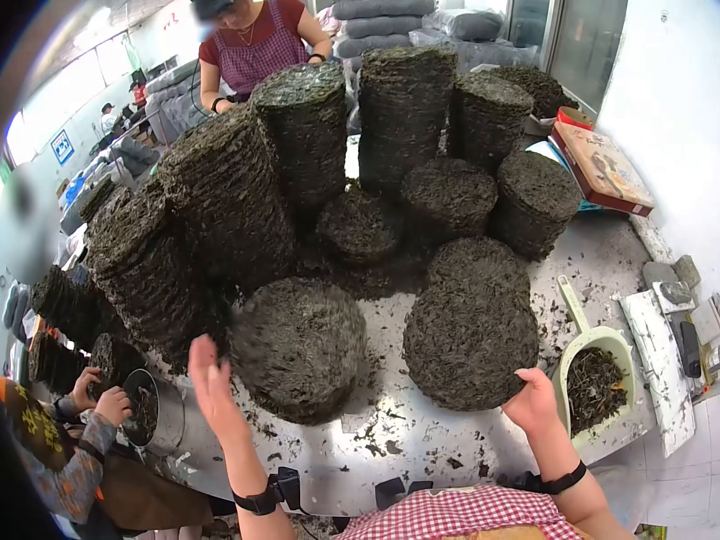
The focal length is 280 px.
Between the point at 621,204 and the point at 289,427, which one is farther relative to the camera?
the point at 621,204

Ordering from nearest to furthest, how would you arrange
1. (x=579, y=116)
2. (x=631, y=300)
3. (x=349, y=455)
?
(x=349, y=455), (x=631, y=300), (x=579, y=116)

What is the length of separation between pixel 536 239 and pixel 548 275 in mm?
112

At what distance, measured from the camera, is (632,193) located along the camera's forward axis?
50.0 cm

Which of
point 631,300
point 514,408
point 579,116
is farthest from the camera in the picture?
point 579,116

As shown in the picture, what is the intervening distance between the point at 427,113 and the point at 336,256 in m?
0.380

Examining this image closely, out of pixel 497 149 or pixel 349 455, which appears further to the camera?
pixel 497 149

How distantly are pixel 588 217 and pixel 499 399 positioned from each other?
2.434ft

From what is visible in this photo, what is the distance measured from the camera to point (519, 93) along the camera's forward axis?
0.483m

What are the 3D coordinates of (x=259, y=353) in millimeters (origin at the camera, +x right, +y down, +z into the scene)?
(-146, 115, 363)

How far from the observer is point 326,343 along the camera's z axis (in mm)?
372

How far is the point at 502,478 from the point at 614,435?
291 mm

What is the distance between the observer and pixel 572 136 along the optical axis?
0.659 m

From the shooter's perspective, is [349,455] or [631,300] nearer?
[349,455]

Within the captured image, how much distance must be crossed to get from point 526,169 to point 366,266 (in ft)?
1.438

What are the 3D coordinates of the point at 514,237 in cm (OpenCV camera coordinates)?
(35.9, -8.1, 58.0)

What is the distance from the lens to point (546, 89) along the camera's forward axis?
0.855 meters

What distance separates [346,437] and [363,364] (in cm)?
14.9

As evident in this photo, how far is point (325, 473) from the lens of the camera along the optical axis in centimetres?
40.9

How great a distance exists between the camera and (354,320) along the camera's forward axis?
0.395 m

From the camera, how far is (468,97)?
474 mm

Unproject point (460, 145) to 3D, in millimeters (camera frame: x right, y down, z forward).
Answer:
(240, -317, 617)

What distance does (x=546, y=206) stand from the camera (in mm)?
467
